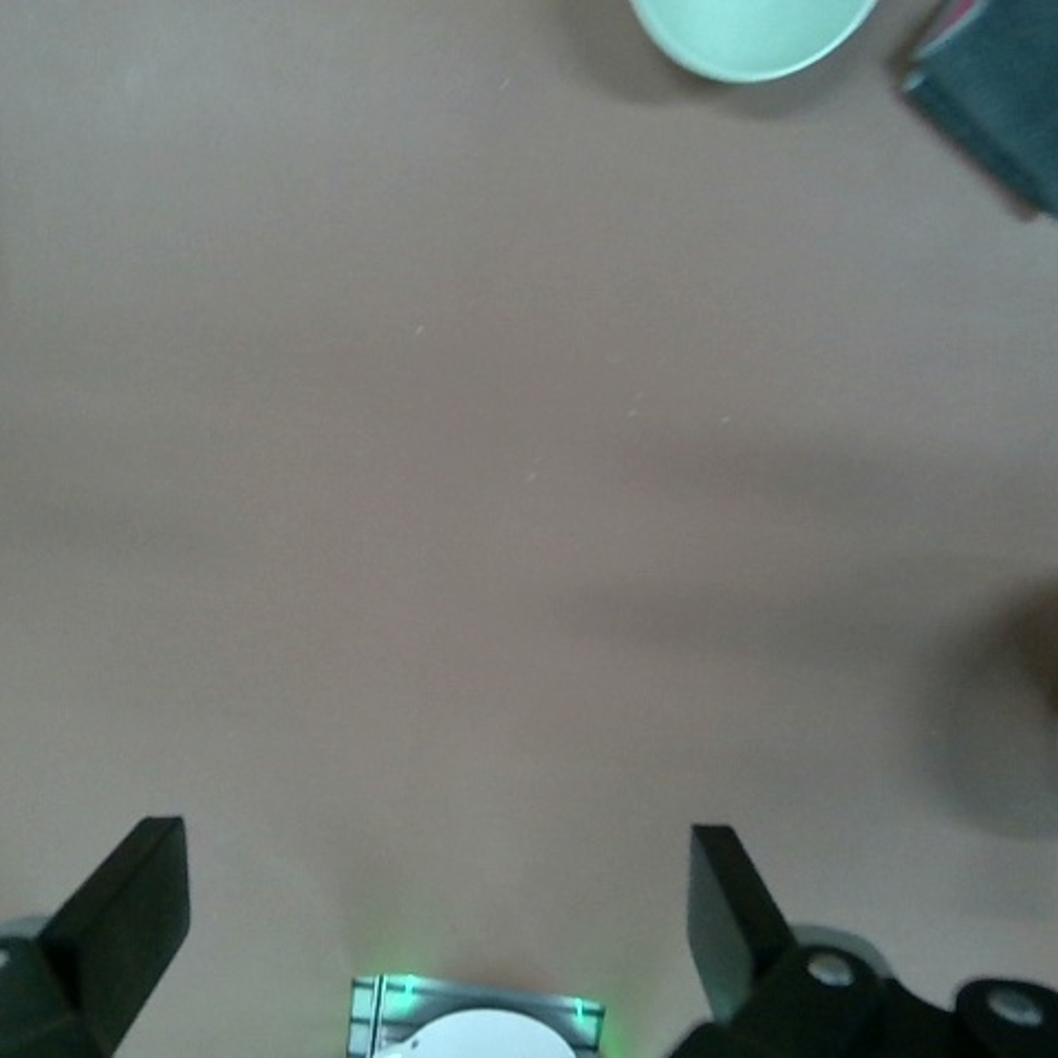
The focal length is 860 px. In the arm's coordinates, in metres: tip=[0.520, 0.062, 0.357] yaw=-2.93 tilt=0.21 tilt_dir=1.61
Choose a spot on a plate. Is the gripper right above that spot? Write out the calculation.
Plate: pixel (739, 42)
Where the gripper would land: (498, 441)
Offset right in the image ≈ 0.121 m
Offset up in the image ≈ 0.202 m
Image right, in the arm's axes = (cos(yaw), sin(yaw)) = (cos(-2.93), sin(-2.93)) = (-0.978, -0.210)
Image up, in the arm's axes = (-sin(yaw), cos(yaw)) = (0.210, -0.978)
Move = offset right × image right + offset up × image up = 0.121 × (-0.978, -0.210) + 0.202 × (0.210, -0.978) = (-0.076, -0.223) m
Target = tip + move = (0.520, 0.062) + (-0.076, -0.223) = (0.444, -0.161) m
Length of the move = √((-0.076)² + (-0.223)²) = 0.236 m
Lined up (within 0.02 m)? 0.236 ≥ 0.02, so no
